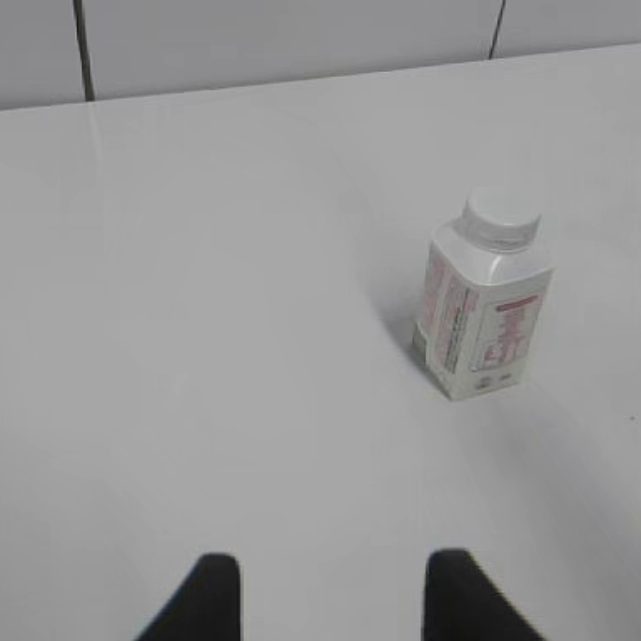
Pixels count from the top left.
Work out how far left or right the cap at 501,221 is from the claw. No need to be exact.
Estimate: 8 centimetres right.

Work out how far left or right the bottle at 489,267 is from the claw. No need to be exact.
Estimate: 8 centimetres right.

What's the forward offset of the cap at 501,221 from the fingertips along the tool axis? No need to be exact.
I'd say 28 centimetres.

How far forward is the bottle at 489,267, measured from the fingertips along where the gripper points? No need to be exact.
29 centimetres forward.

